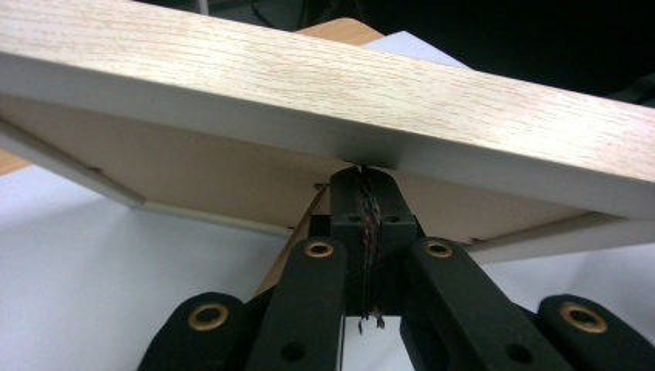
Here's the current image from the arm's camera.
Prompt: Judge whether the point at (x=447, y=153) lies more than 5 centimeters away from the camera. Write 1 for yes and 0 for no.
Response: 1

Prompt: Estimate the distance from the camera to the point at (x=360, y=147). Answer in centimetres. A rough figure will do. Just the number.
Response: 9

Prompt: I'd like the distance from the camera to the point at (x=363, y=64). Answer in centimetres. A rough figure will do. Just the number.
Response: 9

